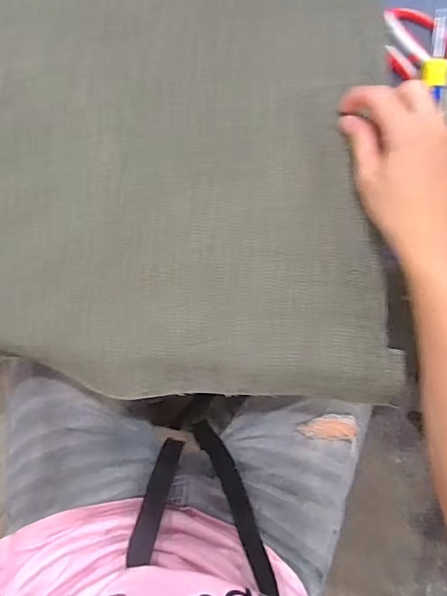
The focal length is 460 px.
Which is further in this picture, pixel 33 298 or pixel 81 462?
pixel 81 462

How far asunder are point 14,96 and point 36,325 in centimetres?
21.2

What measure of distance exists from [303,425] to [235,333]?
0.191m

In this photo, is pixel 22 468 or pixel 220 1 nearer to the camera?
pixel 220 1

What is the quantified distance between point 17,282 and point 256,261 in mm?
209

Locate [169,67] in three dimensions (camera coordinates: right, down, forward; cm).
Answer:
(-5.3, -21.3, 42.0)

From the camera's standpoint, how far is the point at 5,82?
399 millimetres

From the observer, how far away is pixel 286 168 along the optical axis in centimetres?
43.0

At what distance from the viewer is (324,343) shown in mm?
412

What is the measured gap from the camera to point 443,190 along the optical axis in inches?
15.62

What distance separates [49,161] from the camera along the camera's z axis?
393mm

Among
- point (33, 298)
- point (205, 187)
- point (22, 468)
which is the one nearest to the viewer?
point (33, 298)

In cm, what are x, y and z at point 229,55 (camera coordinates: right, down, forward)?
(0.2, -22.8, 43.3)

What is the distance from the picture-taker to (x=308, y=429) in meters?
0.533

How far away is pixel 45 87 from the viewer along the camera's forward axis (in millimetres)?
401

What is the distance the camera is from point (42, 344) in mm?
370

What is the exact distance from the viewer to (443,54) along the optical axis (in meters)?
0.528

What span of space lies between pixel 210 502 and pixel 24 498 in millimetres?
199

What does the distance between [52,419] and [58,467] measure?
53 millimetres

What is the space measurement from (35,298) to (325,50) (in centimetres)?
35.7

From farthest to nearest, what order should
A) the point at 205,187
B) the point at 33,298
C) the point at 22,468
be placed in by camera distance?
the point at 22,468 > the point at 205,187 > the point at 33,298

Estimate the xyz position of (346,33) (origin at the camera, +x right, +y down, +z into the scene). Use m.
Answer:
(0.114, -0.256, 0.458)

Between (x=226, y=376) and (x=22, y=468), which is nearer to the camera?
(x=226, y=376)
